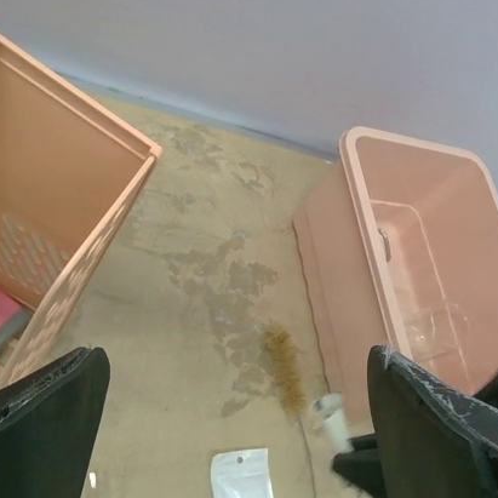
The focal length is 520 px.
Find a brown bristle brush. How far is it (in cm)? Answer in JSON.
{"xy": [281, 347], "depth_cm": 54.5}
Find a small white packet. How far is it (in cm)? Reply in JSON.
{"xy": [241, 484], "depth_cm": 46.5}
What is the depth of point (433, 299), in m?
0.648
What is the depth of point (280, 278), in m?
0.581
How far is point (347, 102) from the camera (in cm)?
64.0
